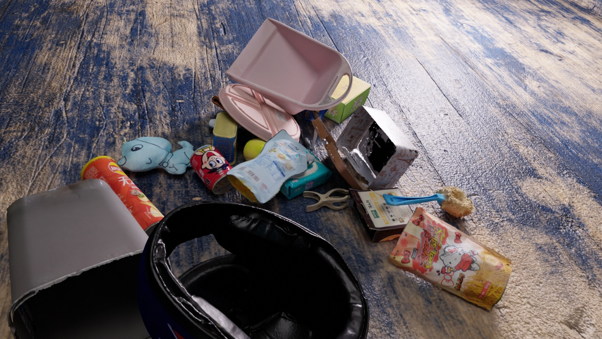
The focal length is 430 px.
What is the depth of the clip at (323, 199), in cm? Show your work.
Edges: (303, 196), (348, 192)
True span ~ 10.0 cm
Span in pixels = sqrt((348 - 303)**2 + (196 - 192)**2) = 45 px
Depth = focal length * true span / span in pixels = 430 * 10.0 / 45 = 95.6 cm
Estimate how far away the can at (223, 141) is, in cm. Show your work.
Edges: (222, 111), (231, 165)
True span ~ 12.7 cm
Span in pixels = sqrt((231 - 222)**2 + (165 - 111)**2) = 55 px
Depth = focal length * true span / span in pixels = 430 * 12.7 / 55 = 99.3 cm
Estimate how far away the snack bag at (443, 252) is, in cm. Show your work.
Edges: (401, 233), (505, 288)
True span ~ 22.8 cm
Span in pixels = sqrt((505 - 401)**2 + (288 - 233)**2) = 118 px
Depth = focal length * true span / span in pixels = 430 * 22.8 / 118 = 83.1 cm
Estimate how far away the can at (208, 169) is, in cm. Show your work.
Edges: (197, 148), (229, 190)
True span ~ 11.1 cm
Span in pixels = sqrt((229 - 197)**2 + (190 - 148)**2) = 53 px
Depth = focal length * true span / span in pixels = 430 * 11.1 / 53 = 90.1 cm
